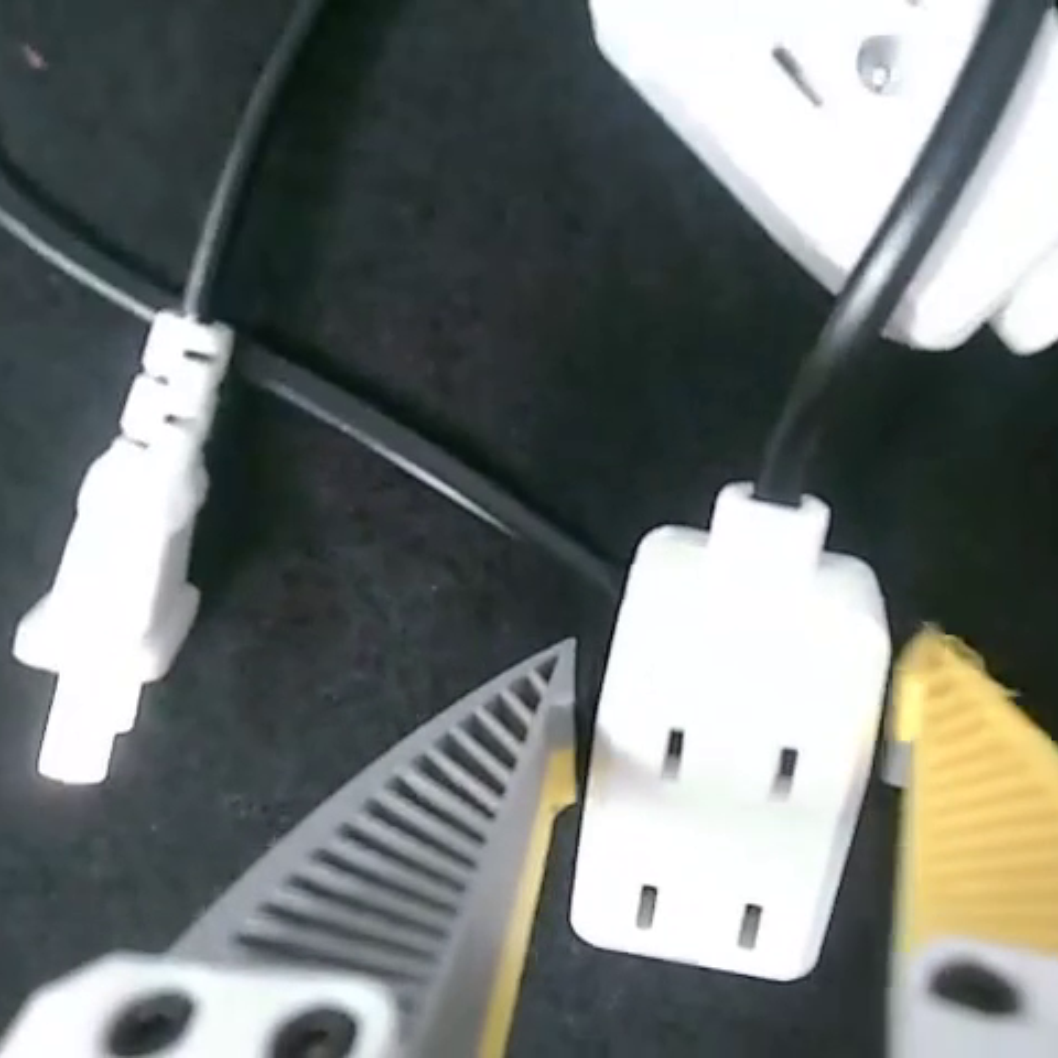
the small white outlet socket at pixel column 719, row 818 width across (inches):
1.1
